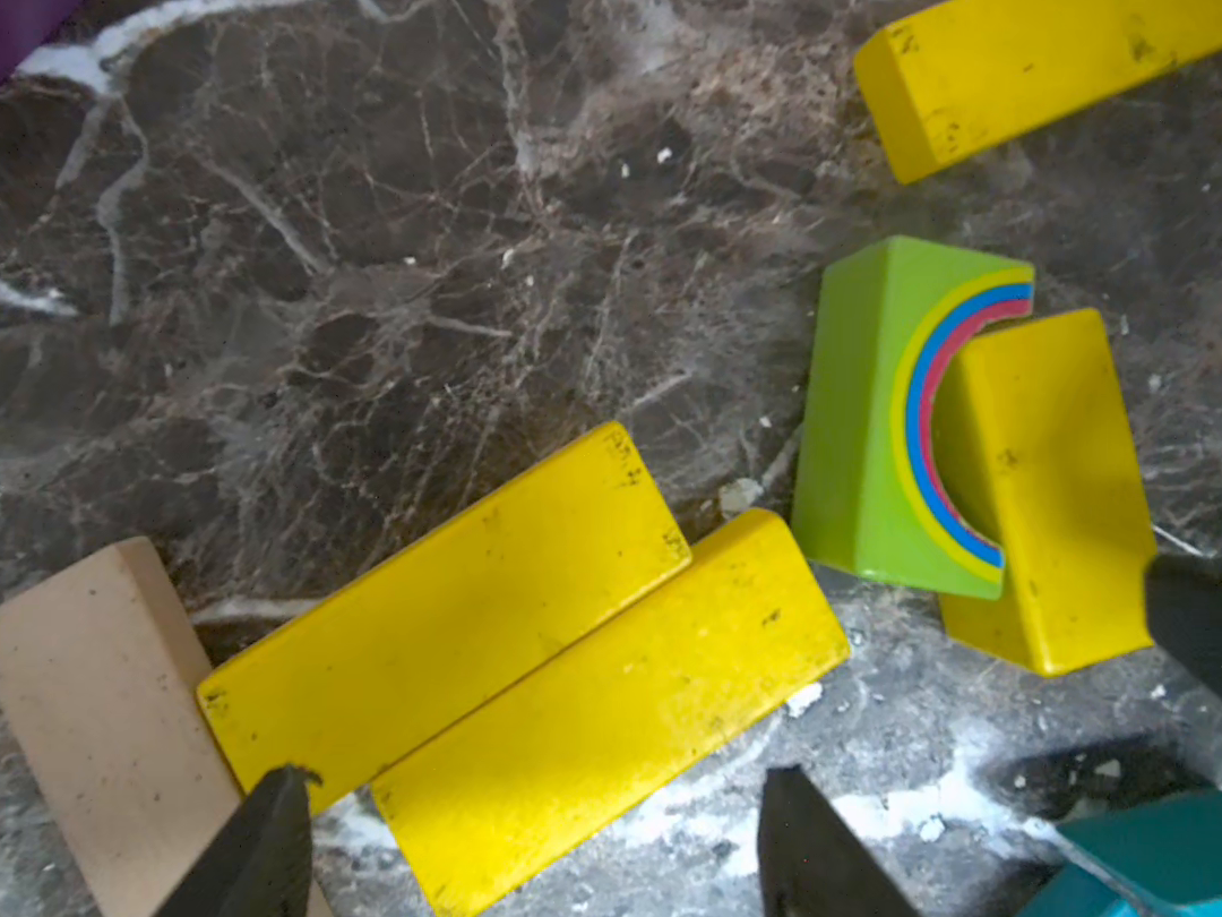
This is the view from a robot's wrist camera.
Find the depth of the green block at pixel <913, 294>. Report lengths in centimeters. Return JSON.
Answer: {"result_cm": 13.7}
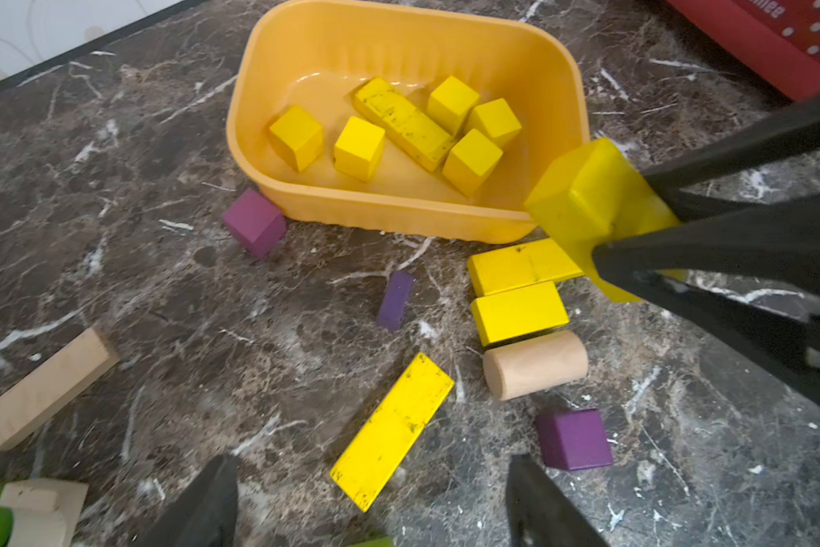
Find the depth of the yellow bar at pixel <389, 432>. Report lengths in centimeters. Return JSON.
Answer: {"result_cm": 24.9}
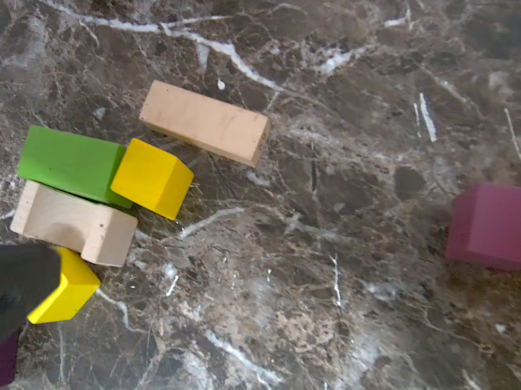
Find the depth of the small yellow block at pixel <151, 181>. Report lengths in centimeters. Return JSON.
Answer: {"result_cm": 18.5}
